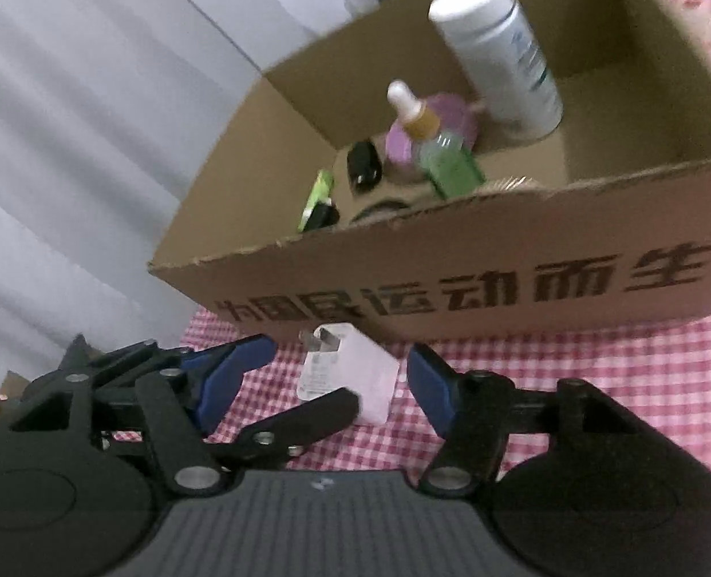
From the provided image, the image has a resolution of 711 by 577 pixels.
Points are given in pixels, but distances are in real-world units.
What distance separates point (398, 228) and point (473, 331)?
0.095 meters

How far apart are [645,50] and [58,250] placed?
4.365ft

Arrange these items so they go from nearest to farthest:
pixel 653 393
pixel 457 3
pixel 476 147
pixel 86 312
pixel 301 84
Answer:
pixel 653 393 → pixel 457 3 → pixel 476 147 → pixel 301 84 → pixel 86 312

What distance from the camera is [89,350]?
0.854 metres

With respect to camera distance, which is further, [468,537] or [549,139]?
[549,139]

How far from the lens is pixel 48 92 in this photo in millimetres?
928

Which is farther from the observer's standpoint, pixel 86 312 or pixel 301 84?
pixel 86 312

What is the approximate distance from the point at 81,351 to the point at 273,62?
1.244 metres

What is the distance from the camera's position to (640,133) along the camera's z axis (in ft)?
0.713

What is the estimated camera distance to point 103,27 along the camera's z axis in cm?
102.2

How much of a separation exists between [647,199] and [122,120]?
1395 mm

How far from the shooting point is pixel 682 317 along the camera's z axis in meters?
0.157

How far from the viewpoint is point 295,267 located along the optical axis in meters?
0.194

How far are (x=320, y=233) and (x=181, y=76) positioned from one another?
1431 mm

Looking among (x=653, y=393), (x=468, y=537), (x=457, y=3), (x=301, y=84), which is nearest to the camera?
(x=468, y=537)

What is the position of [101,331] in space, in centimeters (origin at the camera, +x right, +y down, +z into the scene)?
(-70.8, 13.3, 105.3)

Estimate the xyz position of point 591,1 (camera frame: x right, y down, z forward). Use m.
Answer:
(0.173, -0.196, 0.218)

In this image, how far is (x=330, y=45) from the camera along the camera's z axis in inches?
12.53

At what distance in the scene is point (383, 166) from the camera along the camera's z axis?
0.361m

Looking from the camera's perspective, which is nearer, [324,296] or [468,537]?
[468,537]

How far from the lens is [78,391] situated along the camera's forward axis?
0.076m

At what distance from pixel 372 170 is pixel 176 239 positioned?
0.169 meters

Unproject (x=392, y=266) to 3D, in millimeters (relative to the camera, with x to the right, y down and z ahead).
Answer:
(15, -9, 174)
